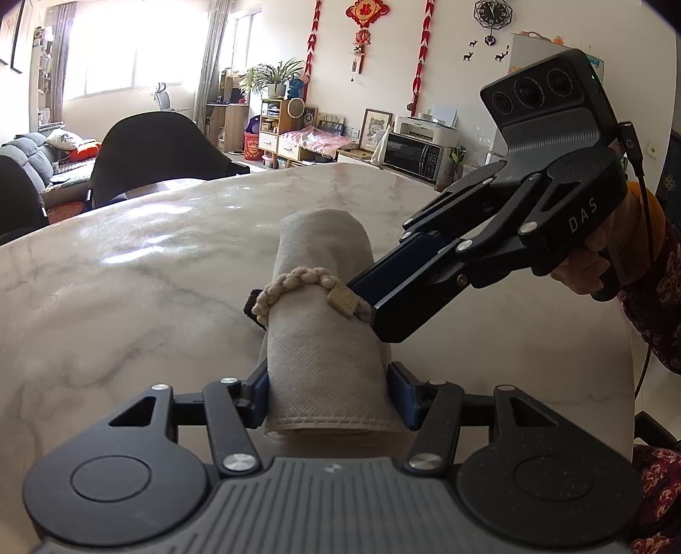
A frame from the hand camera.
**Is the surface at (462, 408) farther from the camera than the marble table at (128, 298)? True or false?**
false

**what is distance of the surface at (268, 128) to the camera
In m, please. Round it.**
3.20m or so.

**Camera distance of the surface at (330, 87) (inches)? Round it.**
The surface at (330, 87) sits about 107in away.

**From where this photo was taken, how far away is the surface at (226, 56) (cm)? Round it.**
370cm.

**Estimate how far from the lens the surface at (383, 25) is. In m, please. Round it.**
Roughly 2.02m from the viewpoint.

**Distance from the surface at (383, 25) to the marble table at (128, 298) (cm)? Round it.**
Around 306cm, point to point.

